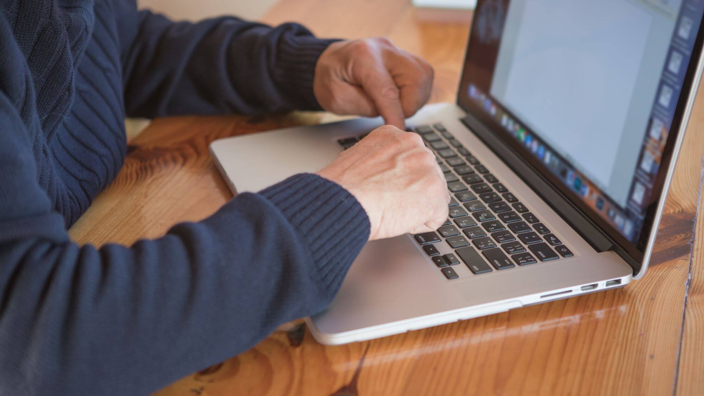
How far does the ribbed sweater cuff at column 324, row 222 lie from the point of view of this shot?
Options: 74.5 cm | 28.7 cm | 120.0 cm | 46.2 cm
74.5 cm
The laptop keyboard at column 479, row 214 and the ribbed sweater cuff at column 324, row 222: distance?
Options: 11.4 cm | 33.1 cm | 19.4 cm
19.4 cm
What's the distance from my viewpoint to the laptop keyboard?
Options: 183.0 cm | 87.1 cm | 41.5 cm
87.1 cm
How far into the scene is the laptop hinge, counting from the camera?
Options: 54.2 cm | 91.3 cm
91.3 cm
